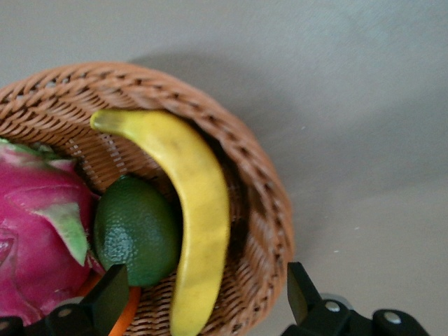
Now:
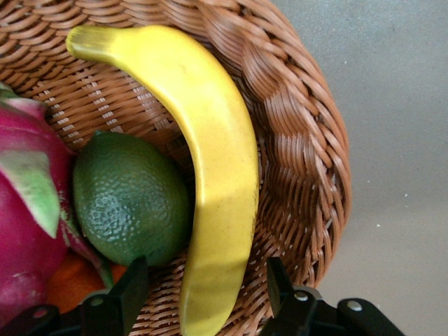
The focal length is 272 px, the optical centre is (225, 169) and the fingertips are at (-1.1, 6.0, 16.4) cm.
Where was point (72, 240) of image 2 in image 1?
[94, 264]
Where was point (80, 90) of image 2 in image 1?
[100, 146]
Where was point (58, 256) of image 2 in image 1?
[84, 276]
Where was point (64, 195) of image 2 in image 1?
[88, 231]
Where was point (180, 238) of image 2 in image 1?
[170, 264]
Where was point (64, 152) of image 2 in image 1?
[89, 196]
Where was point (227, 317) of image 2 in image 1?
[205, 322]
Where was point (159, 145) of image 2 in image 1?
[160, 188]
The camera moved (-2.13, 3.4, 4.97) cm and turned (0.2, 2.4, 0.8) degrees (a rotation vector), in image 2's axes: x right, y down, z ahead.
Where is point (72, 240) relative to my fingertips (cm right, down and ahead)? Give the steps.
In image 1: (94, 264)
Lens distortion: small
Without the rotation = (94, 264) rotated by (-0.2, -2.4, -0.8) degrees = (81, 269)
Disparity in y = 269 − 240 = 29 px
Pixels from centre = 269 − 169 = 100 px
Depth = (focal length × move down − pixels from centre × move ahead) ÷ disparity = (272 × 3.4 − 100 × 4.97) ÷ 29 = (924.8 − 497) ÷ 29 = 427.8 ÷ 29 = 14.8 cm
Right of the camera = (x − centre x) × depth ÷ focal length = (72 − 225) × 14.8 ÷ 272 = -8.3 cm
Down from the camera = (y − centre y) × depth ÷ focal length = (240 − 169) × 14.8 ÷ 272 = 3.9 cm
Offset = (right, down, depth) − fingertips = (-8.3, 3.9, 14.8) − (-1.1, 6.0, 16.4) = (-7.2, -2.1, -1.6) cm
Between the fingers? no
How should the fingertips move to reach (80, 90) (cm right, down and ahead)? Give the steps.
In image 1: (100, 146)
Lens distortion: small
Without the rotation = (100, 146) rotated by (-0.2, -2.4, -0.8) degrees = (86, 148)
Disparity in y = 148 − 90 = 58 px
Pixels from centre = 148 − 169 = -21 px
Depth = (focal length × move down − pixels from centre × move ahead) ÷ disparity = (272 × 3.4 − (-21) × 4.97) ÷ 58 = (924.8 − (-104.37)) ÷ 58 = 1029.17 ÷ 58 = 17.7 cm
Right of the camera = (x − centre x) × depth ÷ focal length = (80 − 225) × 17.7 ÷ 272 = -9.4 cm
Down from the camera = (y − centre y) × depth ÷ focal length = (90 − 169) × 17.7 ÷ 272 = -5.1 cm
Offset = (right, down, depth) − fingertips = (-9.4, -5.1, 17.7) − (-1.1, 6.0, 16.4) = (-8.3, -11.1, 1.3) cm
Between the fingers? no
